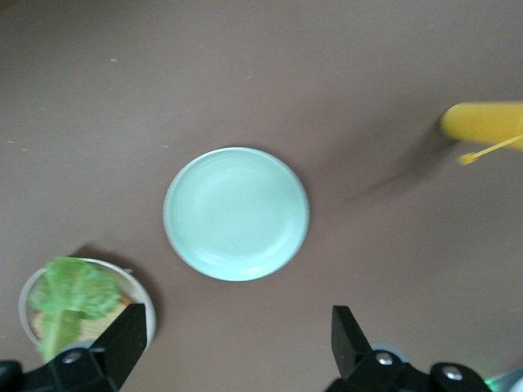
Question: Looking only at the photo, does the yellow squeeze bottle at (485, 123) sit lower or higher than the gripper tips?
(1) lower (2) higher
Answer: (2)

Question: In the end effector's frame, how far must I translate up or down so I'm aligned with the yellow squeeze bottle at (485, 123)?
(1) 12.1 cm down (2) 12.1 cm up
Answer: (2)

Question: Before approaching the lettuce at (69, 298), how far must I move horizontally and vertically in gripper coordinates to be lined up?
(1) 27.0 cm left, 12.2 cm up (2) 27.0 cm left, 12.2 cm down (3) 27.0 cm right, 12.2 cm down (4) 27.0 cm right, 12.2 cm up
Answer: (2)

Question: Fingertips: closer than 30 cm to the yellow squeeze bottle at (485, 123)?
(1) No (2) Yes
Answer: (1)

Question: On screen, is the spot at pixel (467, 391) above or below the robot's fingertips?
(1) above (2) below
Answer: (2)

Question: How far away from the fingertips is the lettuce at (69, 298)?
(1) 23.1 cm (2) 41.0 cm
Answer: (2)

